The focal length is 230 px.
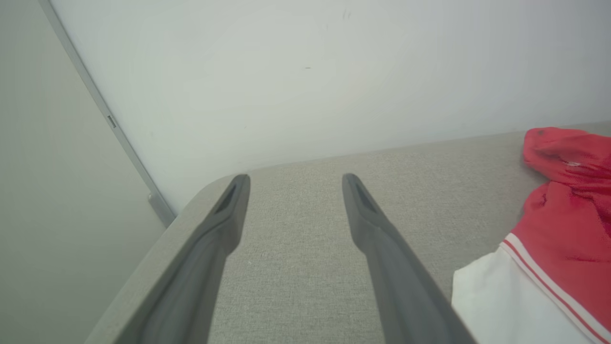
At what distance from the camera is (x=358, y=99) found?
60.9cm

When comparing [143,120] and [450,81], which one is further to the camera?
[143,120]

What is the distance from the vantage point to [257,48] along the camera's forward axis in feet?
1.888

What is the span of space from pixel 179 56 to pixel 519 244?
74.8cm

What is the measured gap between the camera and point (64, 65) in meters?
0.573

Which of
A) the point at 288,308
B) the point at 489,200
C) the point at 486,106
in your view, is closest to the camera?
the point at 288,308

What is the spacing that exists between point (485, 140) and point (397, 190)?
0.221 m

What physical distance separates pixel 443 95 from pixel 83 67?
96.8cm

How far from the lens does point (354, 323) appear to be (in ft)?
0.674

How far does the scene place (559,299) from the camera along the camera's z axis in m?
0.179

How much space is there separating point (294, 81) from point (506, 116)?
55.6cm

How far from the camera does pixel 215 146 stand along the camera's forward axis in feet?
2.383

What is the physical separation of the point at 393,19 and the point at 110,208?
89.2 centimetres

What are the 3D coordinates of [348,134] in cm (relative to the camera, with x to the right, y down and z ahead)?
(12.3, -8.6, 65.9)

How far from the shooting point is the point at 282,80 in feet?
1.993

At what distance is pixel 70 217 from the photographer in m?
0.550

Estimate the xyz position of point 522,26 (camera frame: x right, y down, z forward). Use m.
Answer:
(0.486, -0.306, 0.493)

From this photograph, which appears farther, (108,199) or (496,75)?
(108,199)

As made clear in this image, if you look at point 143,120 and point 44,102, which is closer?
point 44,102

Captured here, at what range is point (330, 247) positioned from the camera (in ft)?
0.915

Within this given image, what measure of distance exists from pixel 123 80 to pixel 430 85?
0.826m

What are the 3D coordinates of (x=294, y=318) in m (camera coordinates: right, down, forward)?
(-0.009, 0.147, 0.221)

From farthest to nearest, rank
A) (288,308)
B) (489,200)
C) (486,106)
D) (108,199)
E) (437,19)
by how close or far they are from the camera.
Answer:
1. (108,199)
2. (486,106)
3. (437,19)
4. (489,200)
5. (288,308)
